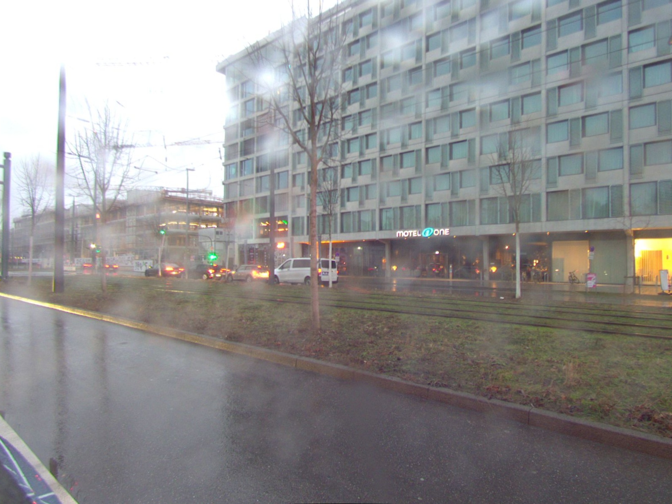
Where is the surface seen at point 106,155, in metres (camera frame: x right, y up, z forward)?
(-7.86, 3.22, 14.51)

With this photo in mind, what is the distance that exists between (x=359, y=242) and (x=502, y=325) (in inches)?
1661

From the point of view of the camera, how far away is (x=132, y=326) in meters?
9.12

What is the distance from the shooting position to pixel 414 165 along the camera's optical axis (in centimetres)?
4321

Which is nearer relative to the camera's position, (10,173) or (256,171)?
(10,173)

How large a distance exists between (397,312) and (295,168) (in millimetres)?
46811

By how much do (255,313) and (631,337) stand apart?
8048mm

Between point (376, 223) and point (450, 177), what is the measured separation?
958 centimetres

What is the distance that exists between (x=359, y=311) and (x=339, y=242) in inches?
1555

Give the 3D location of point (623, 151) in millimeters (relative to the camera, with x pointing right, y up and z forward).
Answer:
(21468, 7250, 30792)

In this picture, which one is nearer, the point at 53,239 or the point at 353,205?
the point at 53,239

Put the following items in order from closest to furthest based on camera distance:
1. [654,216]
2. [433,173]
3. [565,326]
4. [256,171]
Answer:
[565,326] → [654,216] → [433,173] → [256,171]

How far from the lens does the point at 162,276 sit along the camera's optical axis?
36378 mm

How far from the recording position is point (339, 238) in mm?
49842

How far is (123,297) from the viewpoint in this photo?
16202 millimetres

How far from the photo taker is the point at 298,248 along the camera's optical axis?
5754cm

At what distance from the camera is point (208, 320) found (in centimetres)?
926

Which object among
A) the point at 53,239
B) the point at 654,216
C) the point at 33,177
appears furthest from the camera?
the point at 654,216

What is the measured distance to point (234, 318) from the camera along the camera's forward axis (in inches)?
377

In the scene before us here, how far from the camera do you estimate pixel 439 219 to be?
4088 centimetres

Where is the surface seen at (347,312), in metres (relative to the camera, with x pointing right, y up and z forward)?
(0.29, -1.44, 10.33)

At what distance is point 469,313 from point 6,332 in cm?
1038
